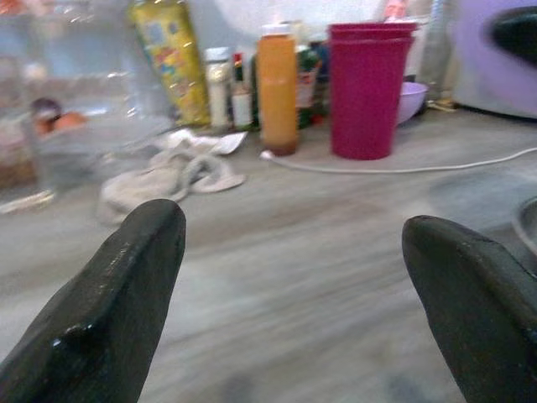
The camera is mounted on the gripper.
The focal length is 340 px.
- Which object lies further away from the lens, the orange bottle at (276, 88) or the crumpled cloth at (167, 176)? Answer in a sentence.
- Given the orange bottle at (276, 88) and the crumpled cloth at (167, 176), the farther one from the lens is the orange bottle.
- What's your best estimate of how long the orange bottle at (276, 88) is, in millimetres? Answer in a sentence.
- From one end to the other, the orange bottle at (276, 88) is roughly 161 millimetres.
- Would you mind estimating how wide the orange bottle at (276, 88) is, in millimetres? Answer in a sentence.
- To grasp the orange bottle at (276, 88), the gripper must open about 51 millimetres.
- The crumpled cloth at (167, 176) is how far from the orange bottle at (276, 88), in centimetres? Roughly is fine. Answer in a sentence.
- The segment joining the orange bottle at (276, 88) and the crumpled cloth at (167, 176) has a length of 18 centimetres.
